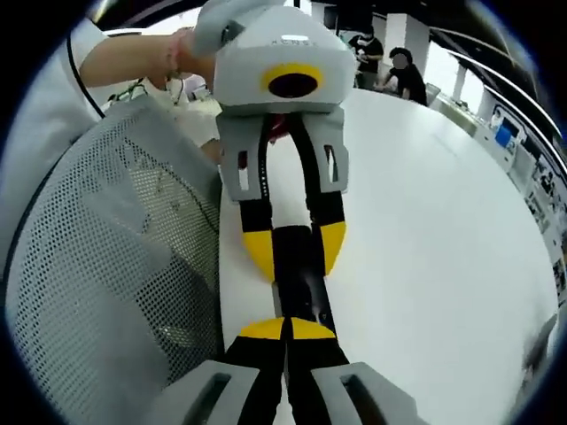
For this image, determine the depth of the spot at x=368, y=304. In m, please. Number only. 0.143
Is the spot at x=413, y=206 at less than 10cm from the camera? No
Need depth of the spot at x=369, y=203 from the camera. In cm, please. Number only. 21.3
